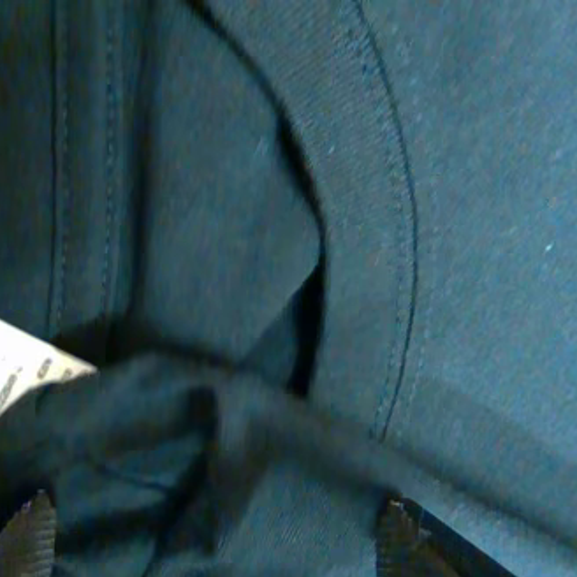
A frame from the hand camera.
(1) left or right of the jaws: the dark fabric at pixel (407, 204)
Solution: Right.
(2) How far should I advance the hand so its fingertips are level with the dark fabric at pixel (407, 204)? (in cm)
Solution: 3.8 cm.
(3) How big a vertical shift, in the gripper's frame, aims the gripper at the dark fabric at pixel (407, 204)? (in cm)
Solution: Up: 4.3 cm.
